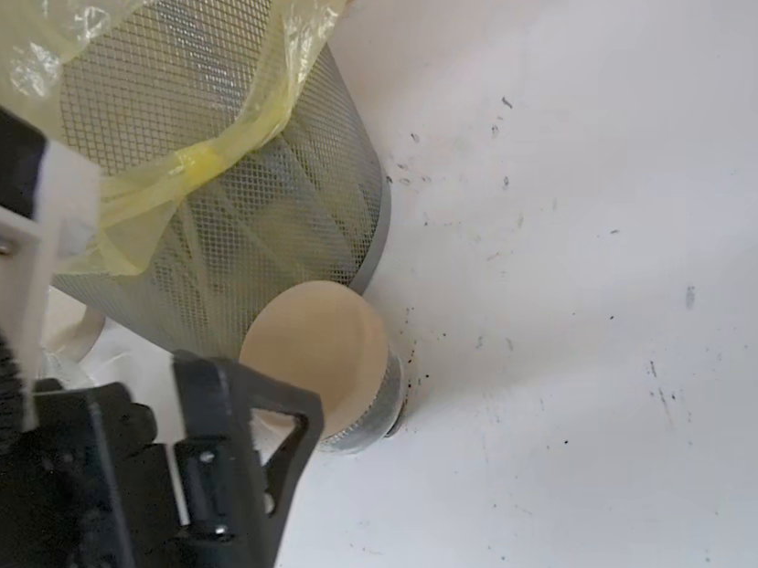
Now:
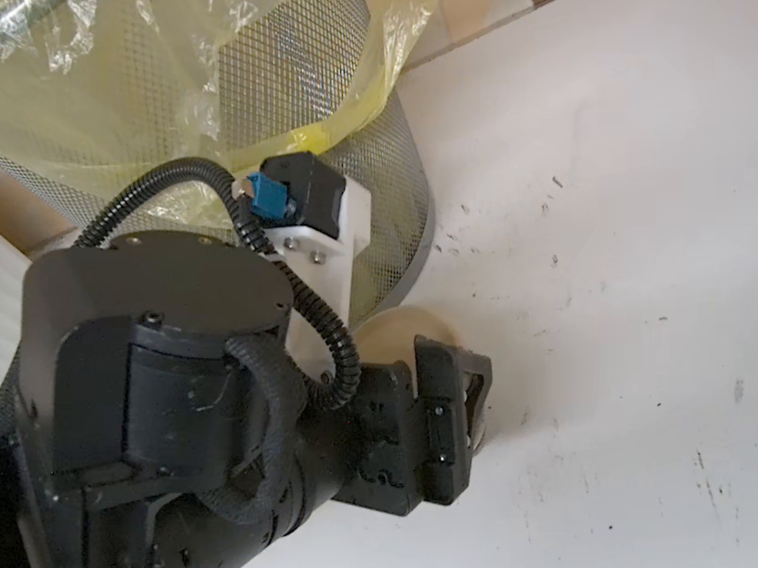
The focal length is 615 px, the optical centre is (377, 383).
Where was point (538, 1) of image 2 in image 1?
out of view
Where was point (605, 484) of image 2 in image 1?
[560, 401]
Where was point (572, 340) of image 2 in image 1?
[525, 261]
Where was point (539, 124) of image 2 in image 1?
[487, 46]
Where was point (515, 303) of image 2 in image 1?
[467, 229]
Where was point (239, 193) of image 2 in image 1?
moved
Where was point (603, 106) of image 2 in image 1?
[551, 22]
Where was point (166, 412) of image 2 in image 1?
moved
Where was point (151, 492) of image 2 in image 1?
moved
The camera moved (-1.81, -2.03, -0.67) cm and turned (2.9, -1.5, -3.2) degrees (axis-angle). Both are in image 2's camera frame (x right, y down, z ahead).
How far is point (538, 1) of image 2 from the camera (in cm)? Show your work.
In image 1: out of view, so can't triangulate
Depth ≈ 57.8 cm
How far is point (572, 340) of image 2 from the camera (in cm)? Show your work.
In image 1: (525, 261)
Lens distortion: small, but non-square pixels can throw off triangulation
Depth ≈ 39.2 cm
